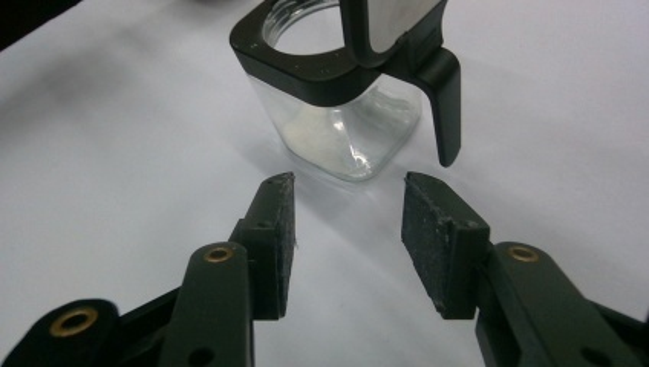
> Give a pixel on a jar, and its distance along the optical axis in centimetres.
(337, 127), 22 cm
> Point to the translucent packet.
Not in view
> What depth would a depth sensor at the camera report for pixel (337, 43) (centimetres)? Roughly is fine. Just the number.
27
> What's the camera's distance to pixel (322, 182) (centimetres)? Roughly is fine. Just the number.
20
